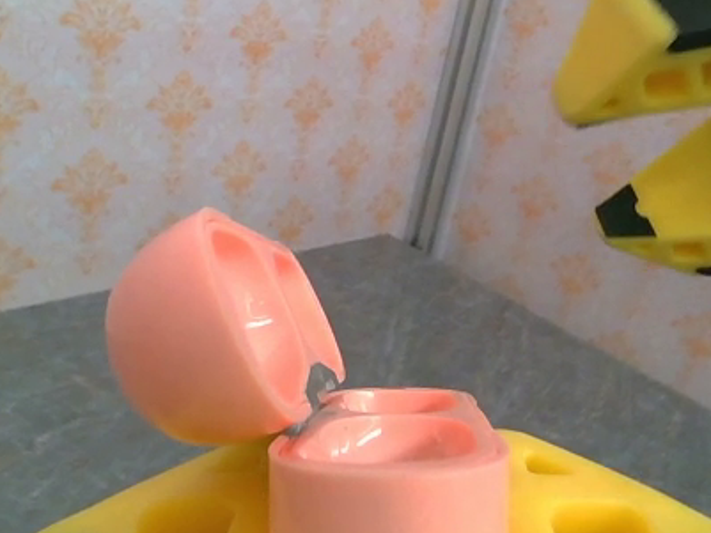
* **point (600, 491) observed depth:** 7.2 cm
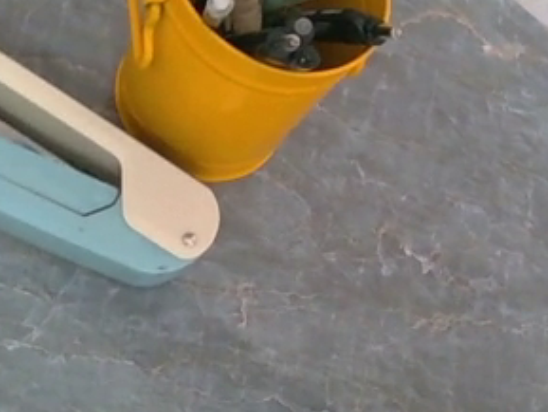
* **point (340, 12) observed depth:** 29.5 cm
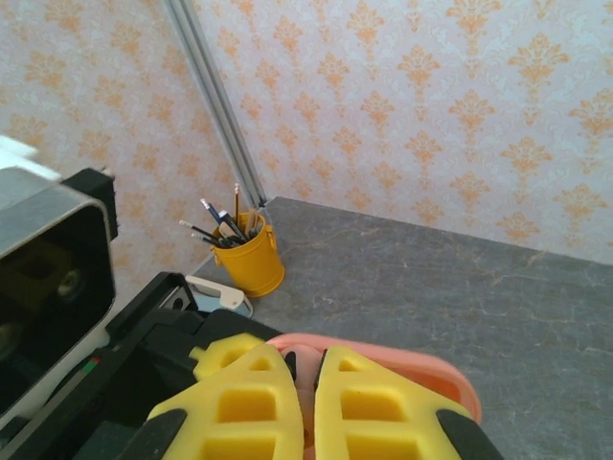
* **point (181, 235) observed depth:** 79.5 cm
